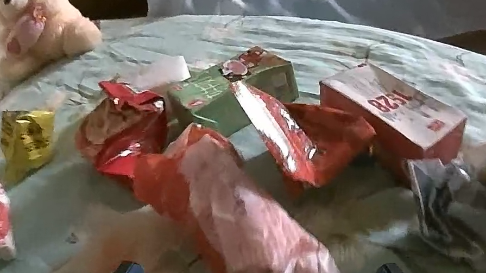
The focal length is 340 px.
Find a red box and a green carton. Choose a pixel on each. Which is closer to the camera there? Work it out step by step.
Red box: pixel (416, 127), depth ≈ 16.7 cm
Green carton: pixel (205, 100), depth ≈ 21.9 cm
Compare the depths: 16.7 < 21.9
Closer to the camera: red box
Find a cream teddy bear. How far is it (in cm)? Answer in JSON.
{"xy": [45, 29], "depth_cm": 40.2}
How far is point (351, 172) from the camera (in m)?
0.19
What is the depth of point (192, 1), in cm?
46.7
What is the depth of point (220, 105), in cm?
21.9
